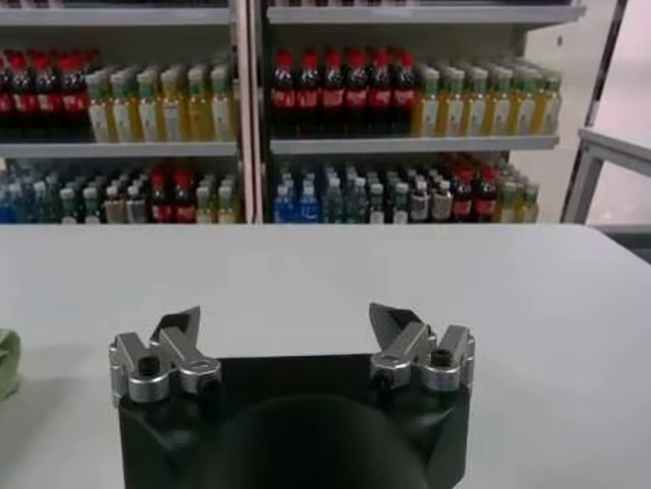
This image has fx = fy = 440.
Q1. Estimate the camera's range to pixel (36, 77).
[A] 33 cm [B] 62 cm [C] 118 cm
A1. C

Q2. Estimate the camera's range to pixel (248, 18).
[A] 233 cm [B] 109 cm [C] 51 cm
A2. B

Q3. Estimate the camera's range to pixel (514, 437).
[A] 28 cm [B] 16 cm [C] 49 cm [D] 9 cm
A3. A

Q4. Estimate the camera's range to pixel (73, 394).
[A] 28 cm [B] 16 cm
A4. A

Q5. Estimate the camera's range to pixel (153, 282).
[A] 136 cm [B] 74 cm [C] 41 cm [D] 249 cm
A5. C

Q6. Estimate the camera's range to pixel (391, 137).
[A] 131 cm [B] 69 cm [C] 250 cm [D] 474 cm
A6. A

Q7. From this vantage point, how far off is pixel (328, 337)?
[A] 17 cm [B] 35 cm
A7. B

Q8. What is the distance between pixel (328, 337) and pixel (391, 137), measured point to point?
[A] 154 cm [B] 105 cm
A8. B

